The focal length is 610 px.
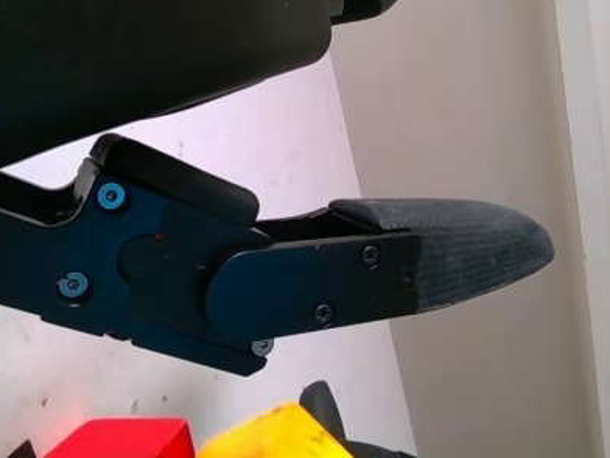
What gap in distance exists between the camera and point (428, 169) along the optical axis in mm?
470

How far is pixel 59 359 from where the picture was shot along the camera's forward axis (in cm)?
19.4

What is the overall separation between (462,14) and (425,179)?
0.408ft

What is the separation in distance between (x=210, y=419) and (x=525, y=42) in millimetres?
319

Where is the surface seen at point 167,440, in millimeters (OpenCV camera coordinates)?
(-42, 63, 186)

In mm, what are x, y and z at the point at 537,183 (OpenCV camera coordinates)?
(170, -34, 452)

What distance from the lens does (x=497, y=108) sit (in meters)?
0.44

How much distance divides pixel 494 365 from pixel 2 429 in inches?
17.05

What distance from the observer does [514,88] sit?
0.43 m

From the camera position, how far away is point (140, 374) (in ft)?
0.75

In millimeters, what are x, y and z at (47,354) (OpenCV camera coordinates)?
(-81, 39, 190)

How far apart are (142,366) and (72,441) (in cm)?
4.3

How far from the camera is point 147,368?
0.763ft

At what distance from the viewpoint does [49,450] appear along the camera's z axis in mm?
188

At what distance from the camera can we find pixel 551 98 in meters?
0.42

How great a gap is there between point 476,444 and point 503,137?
28.5cm

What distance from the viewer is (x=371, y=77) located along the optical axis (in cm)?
45.3
